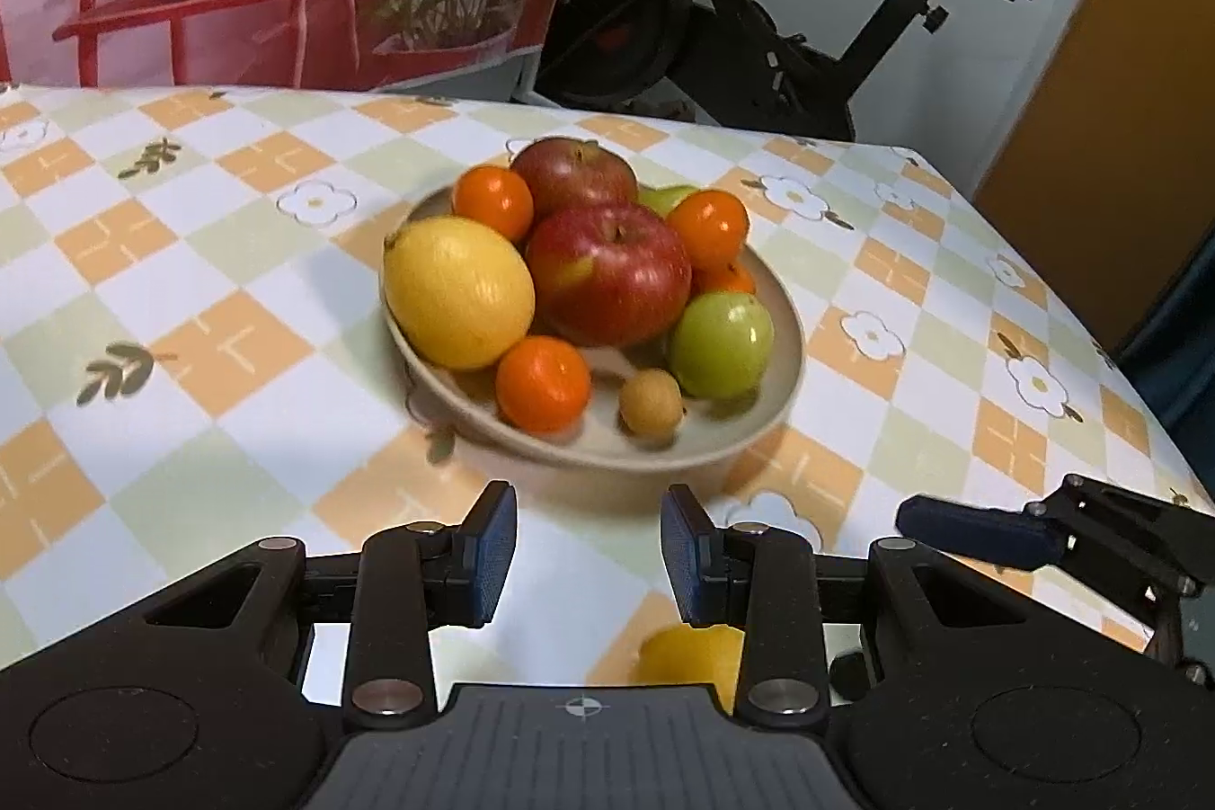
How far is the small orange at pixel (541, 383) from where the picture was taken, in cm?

24.7 centimeters

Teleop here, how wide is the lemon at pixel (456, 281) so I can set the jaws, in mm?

53 millimeters

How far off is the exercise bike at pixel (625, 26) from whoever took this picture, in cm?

128.0 centimeters

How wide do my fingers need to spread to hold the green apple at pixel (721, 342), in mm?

45 millimeters

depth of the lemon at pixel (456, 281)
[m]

0.240 meters

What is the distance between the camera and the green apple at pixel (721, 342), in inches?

10.7 inches

